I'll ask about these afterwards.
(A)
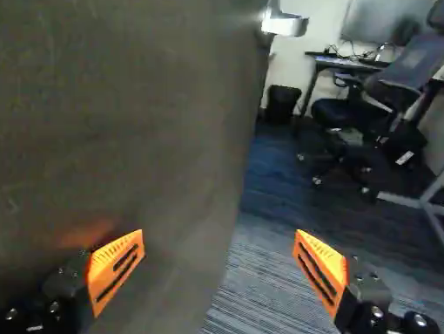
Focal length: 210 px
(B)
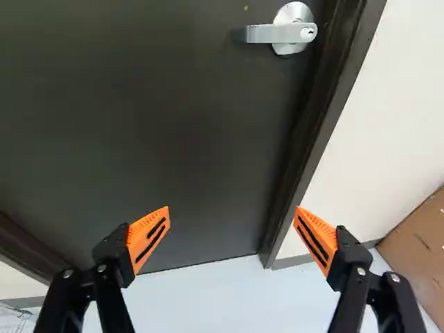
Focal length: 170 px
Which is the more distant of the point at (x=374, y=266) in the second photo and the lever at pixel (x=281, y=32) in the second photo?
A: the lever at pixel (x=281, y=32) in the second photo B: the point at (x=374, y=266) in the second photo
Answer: B
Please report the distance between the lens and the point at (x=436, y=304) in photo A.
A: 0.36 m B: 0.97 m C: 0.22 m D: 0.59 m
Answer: B
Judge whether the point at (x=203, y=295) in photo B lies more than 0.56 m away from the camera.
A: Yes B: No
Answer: A
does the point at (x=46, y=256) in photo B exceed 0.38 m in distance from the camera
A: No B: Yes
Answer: B
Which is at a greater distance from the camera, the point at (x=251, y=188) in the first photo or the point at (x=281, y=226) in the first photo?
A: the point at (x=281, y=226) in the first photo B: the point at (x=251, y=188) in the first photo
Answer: B
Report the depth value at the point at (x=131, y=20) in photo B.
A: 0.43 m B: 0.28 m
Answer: B
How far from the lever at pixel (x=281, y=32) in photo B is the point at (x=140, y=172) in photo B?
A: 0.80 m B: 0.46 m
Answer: B
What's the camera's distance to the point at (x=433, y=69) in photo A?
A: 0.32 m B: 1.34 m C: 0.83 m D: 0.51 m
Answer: B
